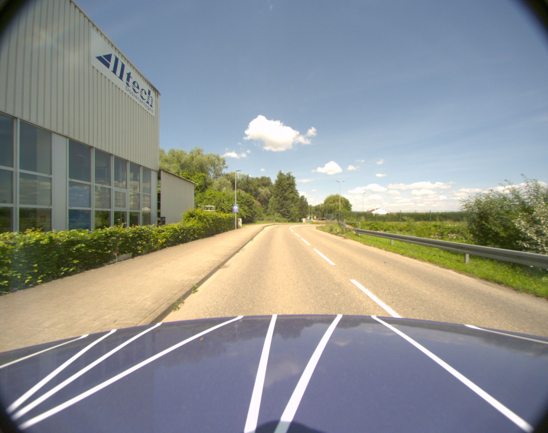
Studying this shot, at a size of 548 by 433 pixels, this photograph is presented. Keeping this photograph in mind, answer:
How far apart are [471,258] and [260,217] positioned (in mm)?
50026

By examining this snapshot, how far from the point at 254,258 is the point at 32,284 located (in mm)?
5654

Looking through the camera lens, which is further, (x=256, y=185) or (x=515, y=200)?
(x=256, y=185)

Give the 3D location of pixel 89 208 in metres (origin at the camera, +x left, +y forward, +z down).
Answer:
(7.49, 7.78, -0.41)

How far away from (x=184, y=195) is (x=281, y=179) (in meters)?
43.8

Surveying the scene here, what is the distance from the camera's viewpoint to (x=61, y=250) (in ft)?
13.9

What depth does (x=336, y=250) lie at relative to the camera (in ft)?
31.5

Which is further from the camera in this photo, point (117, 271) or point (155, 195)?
point (155, 195)

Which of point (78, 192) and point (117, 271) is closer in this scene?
point (117, 271)

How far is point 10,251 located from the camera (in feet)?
11.8

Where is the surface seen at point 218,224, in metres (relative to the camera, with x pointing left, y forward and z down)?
(4.52, 15.43, 0.47)

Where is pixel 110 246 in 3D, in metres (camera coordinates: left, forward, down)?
(4.64, 5.43, 0.78)

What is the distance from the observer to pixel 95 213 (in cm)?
806

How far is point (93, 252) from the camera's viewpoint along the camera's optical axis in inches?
195

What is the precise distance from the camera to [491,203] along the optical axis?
6.71 m

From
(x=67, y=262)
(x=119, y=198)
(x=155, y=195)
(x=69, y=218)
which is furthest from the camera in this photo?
(x=155, y=195)

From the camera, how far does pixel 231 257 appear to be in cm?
753

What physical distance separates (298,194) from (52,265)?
7313cm

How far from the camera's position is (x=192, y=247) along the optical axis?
9.19 m

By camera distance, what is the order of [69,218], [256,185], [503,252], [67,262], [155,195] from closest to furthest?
[67,262] < [503,252] < [69,218] < [155,195] < [256,185]

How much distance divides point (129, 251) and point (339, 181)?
4643 cm

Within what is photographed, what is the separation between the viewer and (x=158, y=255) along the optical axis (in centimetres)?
735

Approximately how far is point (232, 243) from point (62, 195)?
22.9 ft
